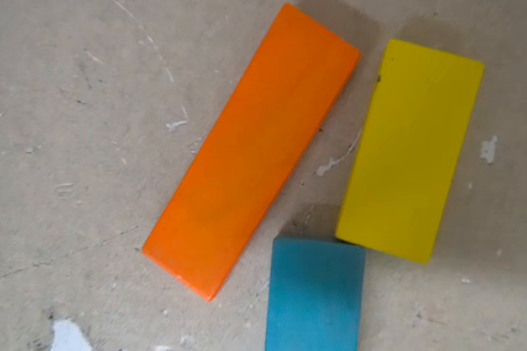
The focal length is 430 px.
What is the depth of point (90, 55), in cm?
15.7
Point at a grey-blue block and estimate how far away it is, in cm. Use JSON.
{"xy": [317, 269], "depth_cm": 14.0}
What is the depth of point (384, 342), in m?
0.153
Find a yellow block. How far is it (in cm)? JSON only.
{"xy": [424, 96], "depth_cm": 13.3}
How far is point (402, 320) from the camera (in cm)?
15.2
